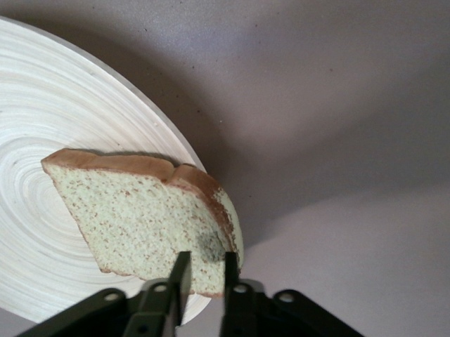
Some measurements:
The horizontal offset in the image from the tool tip to the bread is 4cm left.
The camera is separated from the bread by 18cm.
